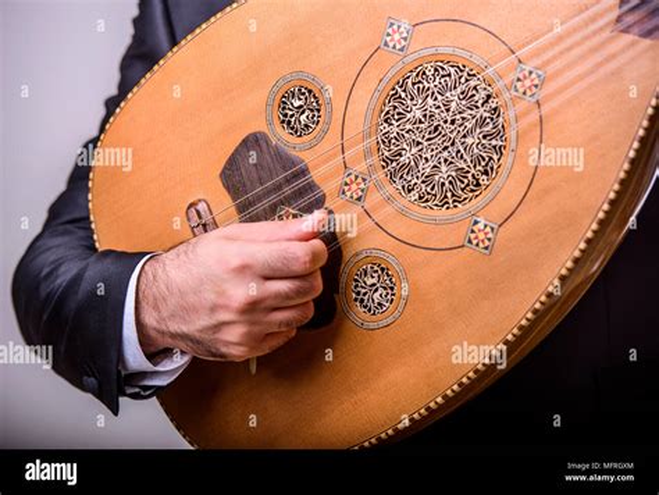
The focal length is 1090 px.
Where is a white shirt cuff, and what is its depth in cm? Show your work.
Position in the image: (135, 355)
Edge pixels: (135, 267), (152, 391)
Span in pixels = sqrt((152 - 135)^2 + (391 - 267)^2) = 125 px
Actual span ≈ 10.2 cm
Depth = focal length * actual span / span in pixels = 1090 * 10.2 / 125 = 88.9 cm
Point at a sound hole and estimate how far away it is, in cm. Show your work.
Position in the image: (441, 135)
Edge pixels: (438, 209), (444, 60)
Span in pixels = sqrt((444 - 438)^2 + (209 - 60)^2) = 149 px
Actual span ≈ 10.8 cm
Depth = focal length * actual span / span in pixels = 1090 * 10.8 / 149 = 79.0 cm
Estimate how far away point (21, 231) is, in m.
1.024
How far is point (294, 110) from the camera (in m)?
0.840
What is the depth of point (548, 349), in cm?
85.0
